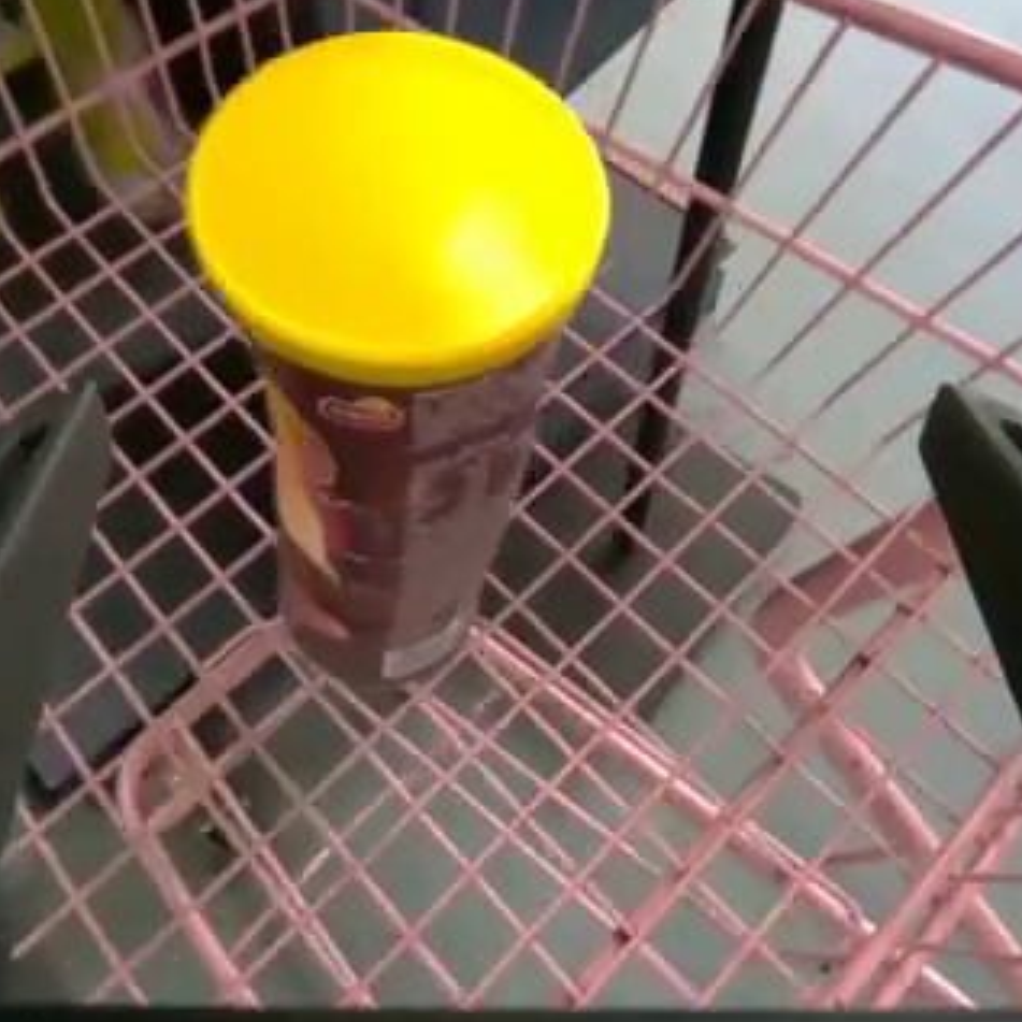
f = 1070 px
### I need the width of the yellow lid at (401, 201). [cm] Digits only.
7.4

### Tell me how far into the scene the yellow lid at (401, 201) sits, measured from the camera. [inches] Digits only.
7.4

